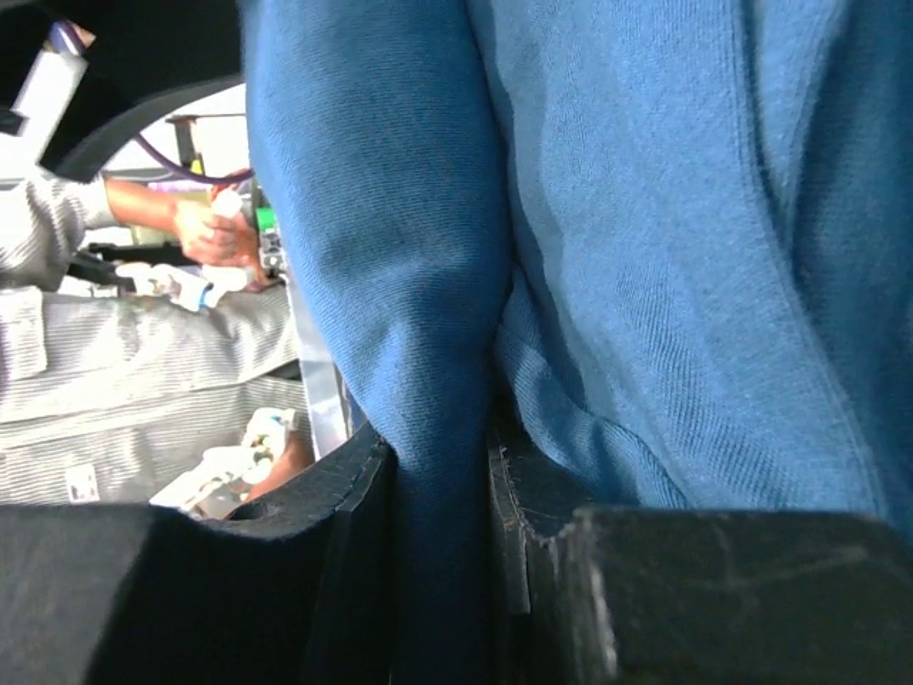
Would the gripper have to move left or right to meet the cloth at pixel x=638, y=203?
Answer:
Right
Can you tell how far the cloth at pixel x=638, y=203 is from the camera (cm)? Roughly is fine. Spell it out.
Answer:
Nine centimetres
